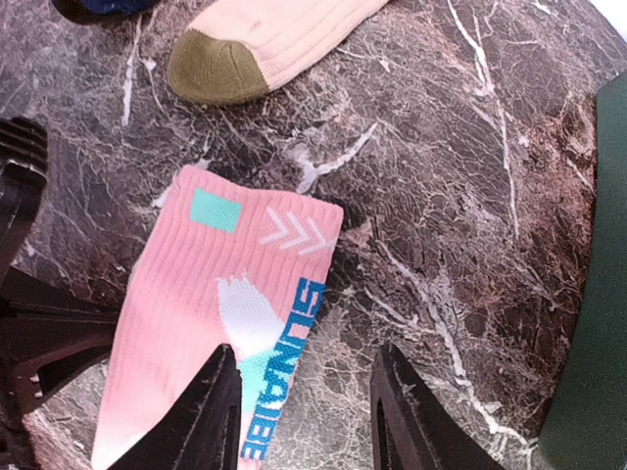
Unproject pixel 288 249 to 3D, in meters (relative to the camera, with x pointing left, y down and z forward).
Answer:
(0.006, 0.006, 0.140)

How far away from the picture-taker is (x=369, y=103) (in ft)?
0.573

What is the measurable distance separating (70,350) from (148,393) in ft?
0.133

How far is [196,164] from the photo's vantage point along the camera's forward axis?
17.1 centimetres

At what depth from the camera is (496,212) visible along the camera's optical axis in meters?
0.173

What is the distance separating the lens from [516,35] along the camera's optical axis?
0.595ft

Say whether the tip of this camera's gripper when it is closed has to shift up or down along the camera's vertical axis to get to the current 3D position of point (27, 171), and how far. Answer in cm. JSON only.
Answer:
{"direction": "up", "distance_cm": 4.5}

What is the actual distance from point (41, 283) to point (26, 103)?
153 mm

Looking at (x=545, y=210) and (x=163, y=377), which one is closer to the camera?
(x=163, y=377)

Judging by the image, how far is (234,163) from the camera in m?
0.171

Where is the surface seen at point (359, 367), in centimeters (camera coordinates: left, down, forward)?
(-2.9, 7.0, 16.7)

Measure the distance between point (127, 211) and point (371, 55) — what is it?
0.166 m

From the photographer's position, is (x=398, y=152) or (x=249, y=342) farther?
(x=398, y=152)

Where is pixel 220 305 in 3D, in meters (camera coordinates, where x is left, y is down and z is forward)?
(0.034, 0.029, 0.134)

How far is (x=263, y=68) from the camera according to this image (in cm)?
16.2

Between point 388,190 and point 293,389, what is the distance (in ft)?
0.383

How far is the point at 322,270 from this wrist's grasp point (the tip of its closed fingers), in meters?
0.067

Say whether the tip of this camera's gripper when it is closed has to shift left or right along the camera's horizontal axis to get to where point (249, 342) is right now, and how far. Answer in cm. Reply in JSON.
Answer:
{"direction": "left", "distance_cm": 2.4}

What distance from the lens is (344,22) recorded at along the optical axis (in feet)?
0.562

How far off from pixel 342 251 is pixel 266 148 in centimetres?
6.7

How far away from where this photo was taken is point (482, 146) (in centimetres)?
17.5

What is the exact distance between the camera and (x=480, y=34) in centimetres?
18.0

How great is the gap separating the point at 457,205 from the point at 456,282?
4.3cm

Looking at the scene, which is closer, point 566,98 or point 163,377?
point 163,377

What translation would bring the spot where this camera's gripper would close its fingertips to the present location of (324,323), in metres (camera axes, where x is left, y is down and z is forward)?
(-0.010, 0.015, 0.087)
